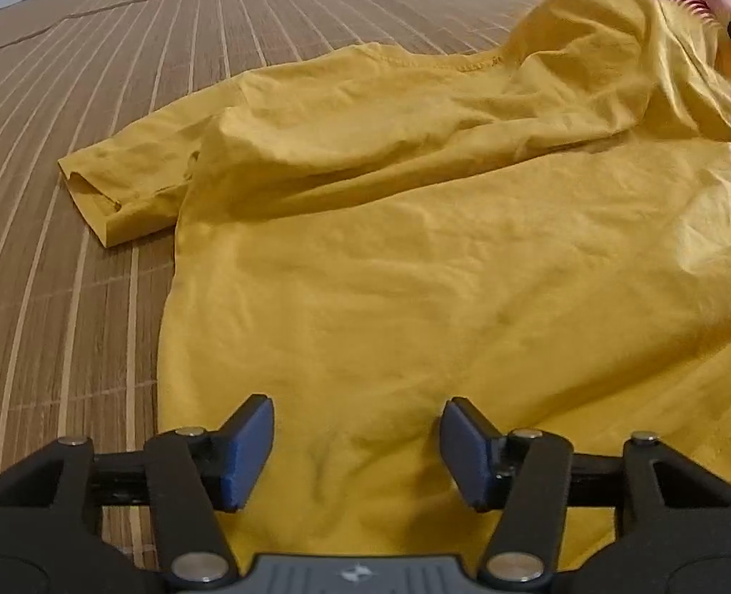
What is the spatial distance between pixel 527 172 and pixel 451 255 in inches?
2.99

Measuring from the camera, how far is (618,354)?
0.171 metres

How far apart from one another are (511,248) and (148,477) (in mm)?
168

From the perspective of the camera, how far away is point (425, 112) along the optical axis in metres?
0.287

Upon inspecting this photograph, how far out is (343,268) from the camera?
21.3cm

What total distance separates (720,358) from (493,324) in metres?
0.090

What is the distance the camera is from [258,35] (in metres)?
0.452

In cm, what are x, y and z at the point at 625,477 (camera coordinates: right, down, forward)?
(4.7, 3.3, 8.4)

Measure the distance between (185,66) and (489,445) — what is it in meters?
0.412

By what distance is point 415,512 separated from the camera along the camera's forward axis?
14.7 cm

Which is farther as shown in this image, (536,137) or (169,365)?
(536,137)

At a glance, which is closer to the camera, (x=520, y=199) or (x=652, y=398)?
(x=652, y=398)

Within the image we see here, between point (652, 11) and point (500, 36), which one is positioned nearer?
point (652, 11)

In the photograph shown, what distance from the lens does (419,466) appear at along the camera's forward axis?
15.6cm

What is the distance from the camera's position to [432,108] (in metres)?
0.291

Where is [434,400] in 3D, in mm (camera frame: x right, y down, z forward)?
(22, 33, 166)

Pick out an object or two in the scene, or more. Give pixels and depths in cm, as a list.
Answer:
- brown slatted bamboo mat (74, 49): 51.3 cm

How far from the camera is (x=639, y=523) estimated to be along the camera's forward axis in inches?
2.67
